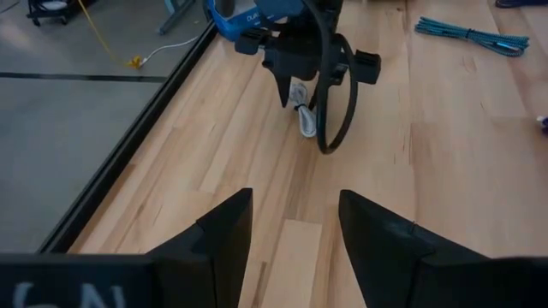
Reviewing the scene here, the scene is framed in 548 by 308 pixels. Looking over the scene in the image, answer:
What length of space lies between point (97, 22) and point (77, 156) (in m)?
2.20

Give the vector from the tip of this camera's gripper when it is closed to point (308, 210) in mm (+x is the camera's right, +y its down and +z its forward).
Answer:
(27, 42, 203)

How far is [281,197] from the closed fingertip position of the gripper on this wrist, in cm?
22.2

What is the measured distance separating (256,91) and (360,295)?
334mm

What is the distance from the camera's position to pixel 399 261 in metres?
0.07

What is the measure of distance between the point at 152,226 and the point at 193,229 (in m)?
0.30

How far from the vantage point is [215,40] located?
59.6 cm

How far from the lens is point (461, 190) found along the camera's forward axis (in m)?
0.30

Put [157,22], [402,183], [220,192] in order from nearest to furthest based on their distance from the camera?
[402,183] → [220,192] → [157,22]

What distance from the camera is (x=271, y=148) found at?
379 millimetres

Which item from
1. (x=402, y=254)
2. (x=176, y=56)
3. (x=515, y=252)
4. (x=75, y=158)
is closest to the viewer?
(x=402, y=254)

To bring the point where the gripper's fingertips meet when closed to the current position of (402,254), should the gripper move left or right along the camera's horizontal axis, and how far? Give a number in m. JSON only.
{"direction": "right", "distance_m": 0.020}

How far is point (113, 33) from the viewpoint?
2865 millimetres

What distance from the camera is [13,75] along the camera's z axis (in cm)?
264.5

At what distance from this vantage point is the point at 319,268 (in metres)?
0.27

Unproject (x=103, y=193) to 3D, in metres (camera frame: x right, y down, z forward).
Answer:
(-0.235, 0.050, 0.374)

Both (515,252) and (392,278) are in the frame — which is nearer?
(392,278)

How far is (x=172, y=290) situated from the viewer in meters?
0.04

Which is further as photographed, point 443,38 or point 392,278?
point 443,38

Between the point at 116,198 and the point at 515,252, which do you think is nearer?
the point at 515,252

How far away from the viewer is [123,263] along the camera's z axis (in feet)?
0.11

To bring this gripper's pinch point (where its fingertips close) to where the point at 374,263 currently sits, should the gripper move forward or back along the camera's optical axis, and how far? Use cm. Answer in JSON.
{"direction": "back", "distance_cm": 3.1}

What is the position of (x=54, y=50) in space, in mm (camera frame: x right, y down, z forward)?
(-2291, -1096, 2831)

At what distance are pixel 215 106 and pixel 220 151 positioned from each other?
0.10 meters

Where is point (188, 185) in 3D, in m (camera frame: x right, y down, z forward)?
(-0.115, 0.037, 0.364)

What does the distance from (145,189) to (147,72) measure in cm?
220.3

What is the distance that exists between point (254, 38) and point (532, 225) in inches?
13.88
